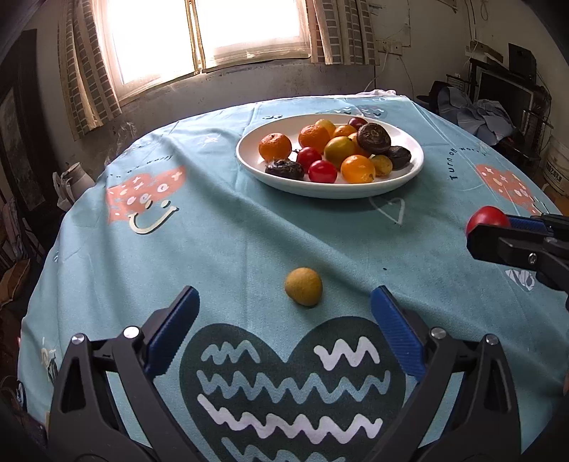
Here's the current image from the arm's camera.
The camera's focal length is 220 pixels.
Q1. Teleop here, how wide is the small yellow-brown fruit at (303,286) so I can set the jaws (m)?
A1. 0.028 metres

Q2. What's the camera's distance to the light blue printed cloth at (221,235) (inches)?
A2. 8.1 inches

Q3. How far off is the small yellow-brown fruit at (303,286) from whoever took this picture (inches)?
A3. 5.6 inches

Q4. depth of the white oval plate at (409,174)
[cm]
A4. 19.2 centimetres

